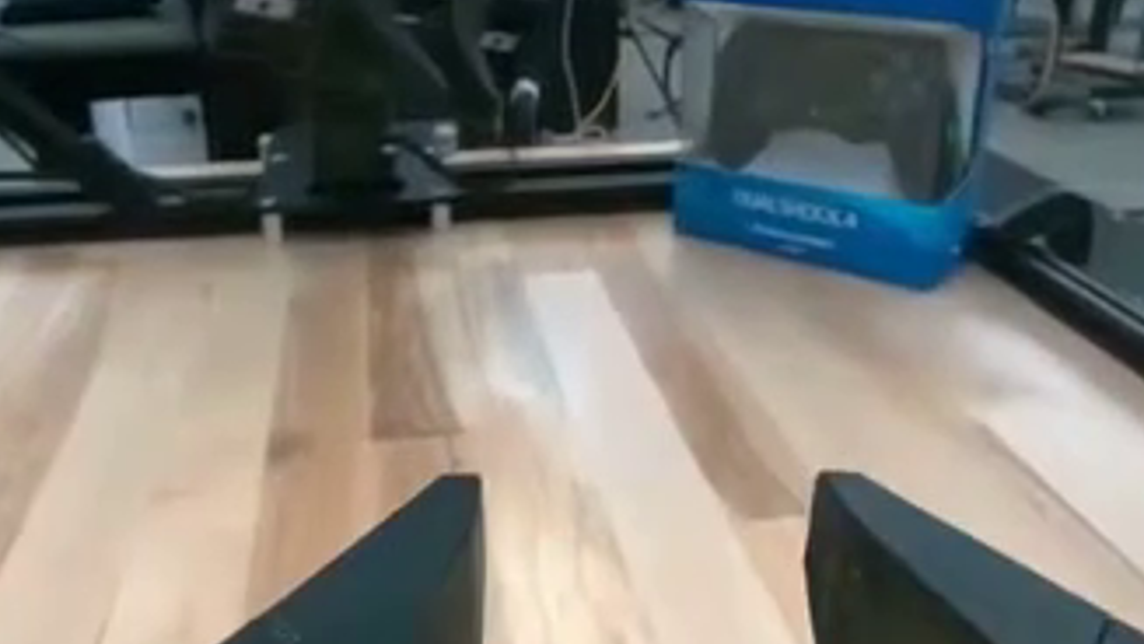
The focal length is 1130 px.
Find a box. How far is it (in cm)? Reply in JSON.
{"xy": [848, 15], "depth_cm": 62.2}
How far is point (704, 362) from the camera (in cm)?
58.7
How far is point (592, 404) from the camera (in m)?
0.543
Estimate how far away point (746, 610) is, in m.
0.393
